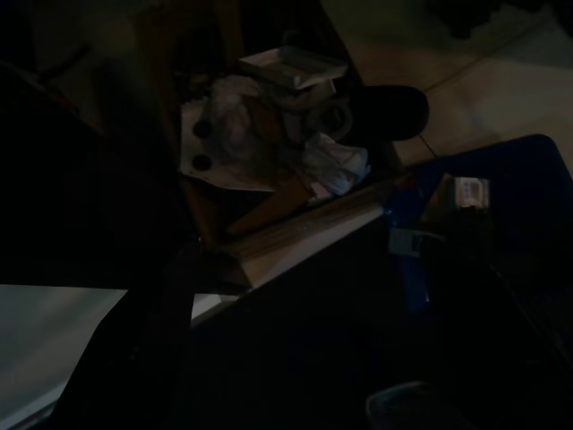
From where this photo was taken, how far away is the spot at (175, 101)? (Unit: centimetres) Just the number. 64.5
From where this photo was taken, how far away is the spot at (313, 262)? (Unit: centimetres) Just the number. 68.0
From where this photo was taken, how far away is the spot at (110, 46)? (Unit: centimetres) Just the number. 82.7
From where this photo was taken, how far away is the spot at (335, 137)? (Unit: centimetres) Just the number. 51.7
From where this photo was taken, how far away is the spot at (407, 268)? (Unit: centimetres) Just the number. 64.8
